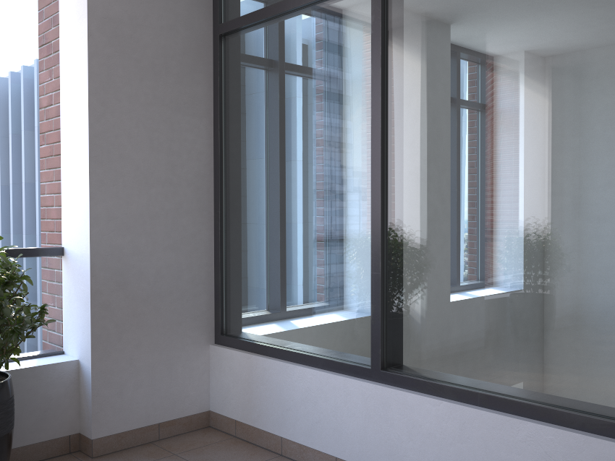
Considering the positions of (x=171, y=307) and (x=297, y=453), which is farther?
(x=171, y=307)

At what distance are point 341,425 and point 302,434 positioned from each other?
0.99 ft

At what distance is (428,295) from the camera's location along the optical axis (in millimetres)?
2777

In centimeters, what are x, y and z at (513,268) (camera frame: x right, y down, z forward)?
(80, 15, 249)

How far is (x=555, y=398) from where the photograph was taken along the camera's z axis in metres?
2.37

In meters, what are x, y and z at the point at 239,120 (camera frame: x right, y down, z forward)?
(-0.40, -0.64, 3.72)

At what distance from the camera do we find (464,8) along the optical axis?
2.63m

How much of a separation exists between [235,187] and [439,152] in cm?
142

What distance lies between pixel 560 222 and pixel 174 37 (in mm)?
2390

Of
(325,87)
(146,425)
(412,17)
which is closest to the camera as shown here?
(412,17)

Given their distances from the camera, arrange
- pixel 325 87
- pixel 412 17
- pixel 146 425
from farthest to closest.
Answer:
1. pixel 146 425
2. pixel 325 87
3. pixel 412 17

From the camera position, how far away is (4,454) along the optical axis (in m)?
2.79

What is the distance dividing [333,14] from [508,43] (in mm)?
994

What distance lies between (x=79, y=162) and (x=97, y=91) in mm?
387

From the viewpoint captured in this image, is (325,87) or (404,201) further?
(325,87)

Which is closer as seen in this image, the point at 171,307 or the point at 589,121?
the point at 589,121

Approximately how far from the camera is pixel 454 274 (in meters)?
2.68

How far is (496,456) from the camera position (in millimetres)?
2480

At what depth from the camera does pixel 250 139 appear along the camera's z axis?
3.64 metres

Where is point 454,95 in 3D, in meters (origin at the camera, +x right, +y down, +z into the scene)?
(0.61, -0.56, 2.67)

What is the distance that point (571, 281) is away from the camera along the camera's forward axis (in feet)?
7.63

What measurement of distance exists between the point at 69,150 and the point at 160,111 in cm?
54

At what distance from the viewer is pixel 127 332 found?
348cm
